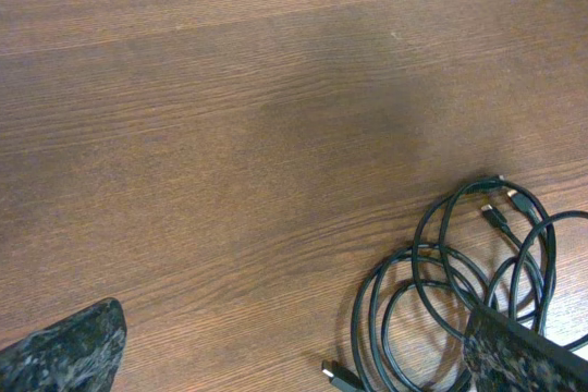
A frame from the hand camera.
sideways and up-down TCP shift to the black connector at <341, 375>	Right 3.3 cm, down 19.0 cm
lens-to-black connector at <341, 375> distance	29.3 cm
